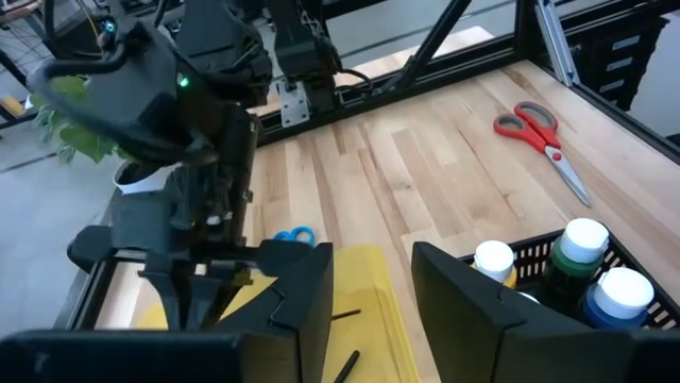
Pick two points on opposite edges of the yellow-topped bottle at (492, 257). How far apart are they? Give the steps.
True size ≈ 3.1 cm
Edge pixels: (477, 249), (515, 270)
Size in pixels = sqrt((515 - 477)^2 + (270 - 249)^2) = 43 px
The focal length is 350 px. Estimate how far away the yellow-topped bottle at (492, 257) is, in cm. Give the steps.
Depth = focal length * true size / size in pixels = 350 * 3.1 / 43 = 25.2 cm
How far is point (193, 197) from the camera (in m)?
0.211
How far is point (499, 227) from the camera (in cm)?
38.5
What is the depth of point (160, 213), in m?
0.206
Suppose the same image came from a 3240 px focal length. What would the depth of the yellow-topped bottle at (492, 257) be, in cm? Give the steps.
Depth = focal length * true size / size in pixels = 3240 * 3.1 / 43 = 233.6 cm
